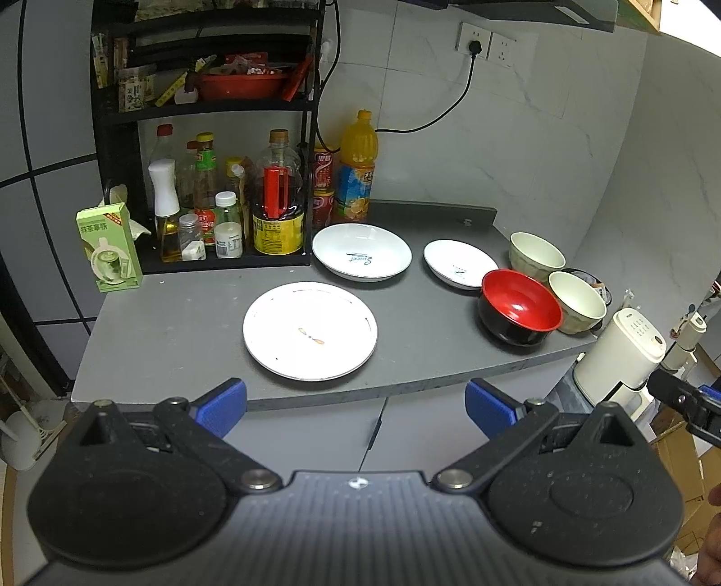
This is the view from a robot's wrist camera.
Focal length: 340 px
1. Which would the camera see as farther away: the spot at pixel (521, 281) or the small plate at (460, 263)?
the small plate at (460, 263)
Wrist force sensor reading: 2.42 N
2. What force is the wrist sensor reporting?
2.42 N
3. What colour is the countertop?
Grey
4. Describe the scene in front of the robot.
A kitchen counter holds several plates and bowls, with a black rack of bottles and jars standing at the back left. A white appliance sits off to the right, and the robot's two arms reach in from the bottom of the view.
5. Distance of the big flat plate at (310, 331) from the lens? Use inches. Round it.
approximately 20 inches
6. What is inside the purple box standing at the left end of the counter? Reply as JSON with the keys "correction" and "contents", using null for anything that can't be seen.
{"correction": "The box at the left end of the counter is green, not purple.", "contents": null}
7. At what distance from the camera does the deep plate at (362, 252) appear? Use inches. Round it.
approximately 28 inches
